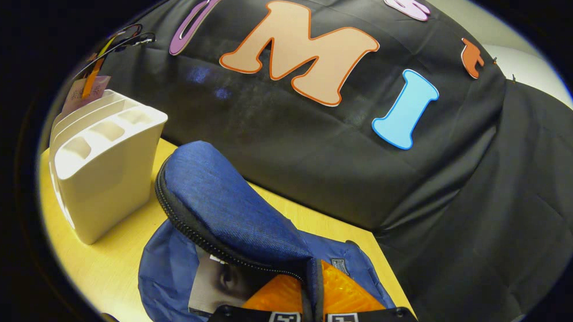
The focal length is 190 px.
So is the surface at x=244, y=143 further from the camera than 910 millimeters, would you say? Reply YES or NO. NO
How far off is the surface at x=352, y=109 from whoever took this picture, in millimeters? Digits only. 486
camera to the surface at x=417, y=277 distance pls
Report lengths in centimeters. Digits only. 52.5
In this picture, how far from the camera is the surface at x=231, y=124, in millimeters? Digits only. 525
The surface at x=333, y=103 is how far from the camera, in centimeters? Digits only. 48.1
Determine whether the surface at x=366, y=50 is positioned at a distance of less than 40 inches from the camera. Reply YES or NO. YES
